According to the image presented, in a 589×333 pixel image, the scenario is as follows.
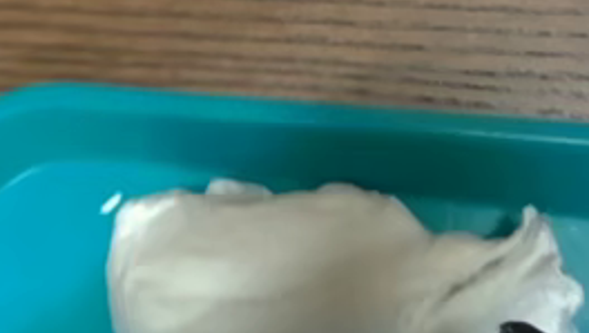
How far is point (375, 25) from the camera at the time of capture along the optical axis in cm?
16.9

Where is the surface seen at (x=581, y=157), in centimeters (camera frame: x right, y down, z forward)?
(5.5, -0.2, 14.7)

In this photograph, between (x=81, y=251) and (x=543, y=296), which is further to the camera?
(x=81, y=251)

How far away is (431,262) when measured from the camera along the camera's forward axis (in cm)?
14.3

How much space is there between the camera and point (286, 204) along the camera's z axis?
0.145 metres

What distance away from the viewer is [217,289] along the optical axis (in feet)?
0.454

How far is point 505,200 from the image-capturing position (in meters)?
0.158

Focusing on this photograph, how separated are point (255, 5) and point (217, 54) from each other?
0.015 m

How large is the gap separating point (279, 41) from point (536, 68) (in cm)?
5.7

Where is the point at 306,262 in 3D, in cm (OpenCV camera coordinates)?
(0.2, 1.8, 13.9)

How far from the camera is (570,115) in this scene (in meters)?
0.161

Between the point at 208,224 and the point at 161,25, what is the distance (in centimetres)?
6.0

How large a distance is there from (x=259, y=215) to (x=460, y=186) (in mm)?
44

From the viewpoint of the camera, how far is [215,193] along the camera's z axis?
16.2 cm

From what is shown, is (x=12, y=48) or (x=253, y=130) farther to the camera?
(x=12, y=48)

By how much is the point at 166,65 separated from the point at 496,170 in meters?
0.079

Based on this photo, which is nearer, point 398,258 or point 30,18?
point 398,258

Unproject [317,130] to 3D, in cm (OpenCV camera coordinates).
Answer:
(0.5, -0.8, 15.5)

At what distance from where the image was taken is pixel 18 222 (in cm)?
17.3

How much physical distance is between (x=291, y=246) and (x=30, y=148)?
0.239ft

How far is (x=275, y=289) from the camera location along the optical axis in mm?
138
